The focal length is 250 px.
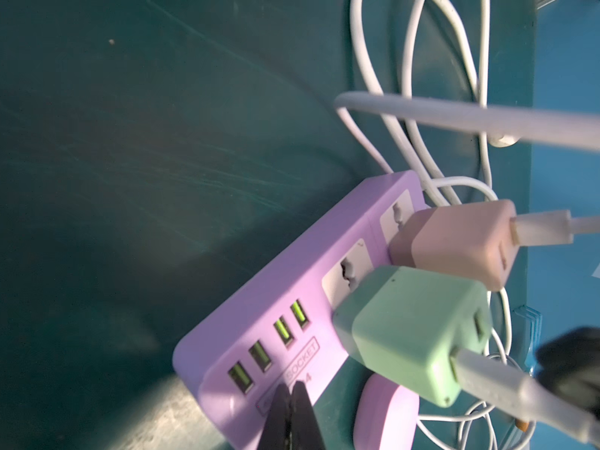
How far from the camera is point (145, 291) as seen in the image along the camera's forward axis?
91 mm

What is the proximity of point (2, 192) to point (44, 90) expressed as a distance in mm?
31

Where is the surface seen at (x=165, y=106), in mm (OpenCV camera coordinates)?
(-51, -42, 97)

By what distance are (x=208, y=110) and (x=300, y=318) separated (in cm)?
9.0

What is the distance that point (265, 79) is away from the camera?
0.411ft

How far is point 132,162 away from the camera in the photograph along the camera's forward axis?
90 mm

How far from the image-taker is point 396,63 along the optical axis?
0.638 ft

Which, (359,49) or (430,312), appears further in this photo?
(359,49)

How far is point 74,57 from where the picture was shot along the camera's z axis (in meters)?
0.081

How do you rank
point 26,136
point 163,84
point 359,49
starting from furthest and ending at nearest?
point 359,49 > point 163,84 > point 26,136

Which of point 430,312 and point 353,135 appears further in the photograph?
point 353,135

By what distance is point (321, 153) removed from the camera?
148 mm

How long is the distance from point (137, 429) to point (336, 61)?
0.193 meters

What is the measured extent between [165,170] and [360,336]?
0.098m

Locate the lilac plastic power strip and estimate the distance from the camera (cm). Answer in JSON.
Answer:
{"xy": [266, 296], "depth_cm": 10.0}

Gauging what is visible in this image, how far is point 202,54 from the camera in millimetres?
107

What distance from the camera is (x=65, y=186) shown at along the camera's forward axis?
0.078 metres

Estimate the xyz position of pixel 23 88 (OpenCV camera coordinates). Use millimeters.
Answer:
(-81, -37, 73)
